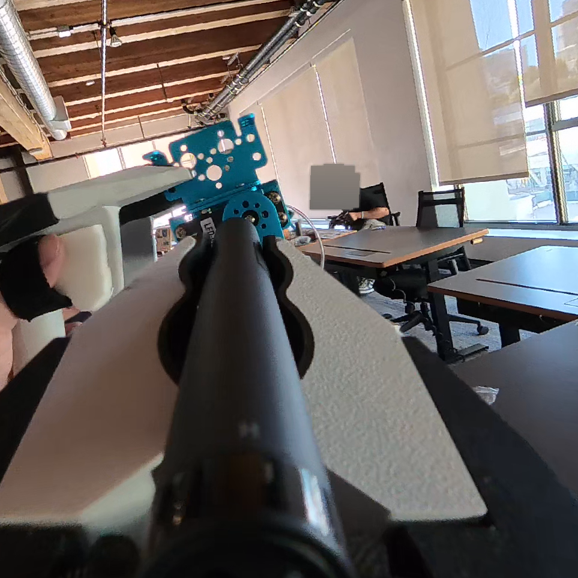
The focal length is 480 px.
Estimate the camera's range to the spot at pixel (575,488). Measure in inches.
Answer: It's 16.6 inches away.
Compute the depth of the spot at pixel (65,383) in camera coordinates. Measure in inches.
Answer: I'd say 3.2 inches.
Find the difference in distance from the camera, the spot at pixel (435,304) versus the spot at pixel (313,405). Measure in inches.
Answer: Roughly 114.3 inches farther from the camera.
